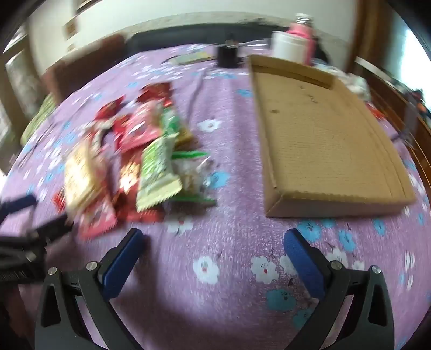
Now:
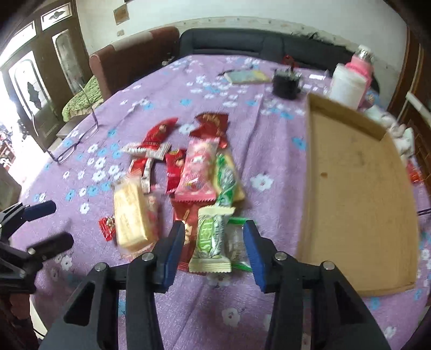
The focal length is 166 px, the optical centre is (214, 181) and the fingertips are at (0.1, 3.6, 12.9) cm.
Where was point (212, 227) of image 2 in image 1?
[155, 149]
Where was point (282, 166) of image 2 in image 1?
[229, 109]
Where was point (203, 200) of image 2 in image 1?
[148, 141]
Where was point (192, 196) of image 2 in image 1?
[137, 140]
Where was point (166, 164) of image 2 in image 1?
[114, 129]
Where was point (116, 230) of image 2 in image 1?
[66, 195]
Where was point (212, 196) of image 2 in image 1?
[157, 134]
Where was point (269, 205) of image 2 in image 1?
[221, 139]
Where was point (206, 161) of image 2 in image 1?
[150, 111]
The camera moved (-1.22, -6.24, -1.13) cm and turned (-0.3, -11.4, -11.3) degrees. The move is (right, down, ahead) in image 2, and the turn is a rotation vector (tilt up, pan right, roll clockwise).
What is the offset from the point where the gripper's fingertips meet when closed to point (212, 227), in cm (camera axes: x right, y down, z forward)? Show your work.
Match in image 1: (155, 149)
Lens distortion: small
Without the rotation = (155, 149) rotated by (0.3, 11.4, 11.3) degrees = (197, 142)
Parallax in y = 142 - 227 = -85 px
Pixels from centre = 142 - 181 = -39 px
Depth = (focal length · move down - pixels from centre · move ahead) / parallax = (166 · (-6.24) - (-39) · (-1.13)) / (-85) = (-1035.84 - 44.07) / (-85) = -1079.91 / (-85) = 12.7 cm
Right of the camera = (x - centre x) · depth / focal length = (212 - 214) · 12.7 / 166 = -0.2 cm
Down from the camera = (y - centre y) · depth / focal length = (227 - 181) · 12.7 / 166 = 3.5 cm
From the fingertips = (right, down, depth) - fingertips = (-0.2, 3.5, 12.7) - (0.1, 3.6, 12.9) = (-0.3, -0.1, -0.2) cm
Between the fingers? yes
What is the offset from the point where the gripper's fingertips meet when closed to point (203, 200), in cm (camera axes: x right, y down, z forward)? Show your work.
Match in image 1: (148, 141)
Lens distortion: small
Without the rotation = (148, 141) rotated by (0.3, 11.4, 11.3) degrees = (192, 134)
Parallax in y = 134 - 200 = -66 px
Pixels from centre = 134 - 181 = -47 px
Depth = (focal length · move down - pixels from centre · move ahead) / parallax = (166 · (-6.24) - (-47) · (-1.13)) / (-66) = (-1035.84 - 53.11) / (-66) = -1088.95 / (-66) = 16.5 cm
Right of the camera = (x - centre x) · depth / focal length = (203 - 214) · 16.5 / 166 = -1.1 cm
Down from the camera = (y - centre y) · depth / focal length = (200 - 181) · 16.5 / 166 = 1.9 cm
From the fingertips = (right, down, depth) - fingertips = (-1.1, 1.9, 16.5) - (0.1, 3.6, 12.9) = (-1.2, -1.7, 3.6) cm
Between the fingers? no
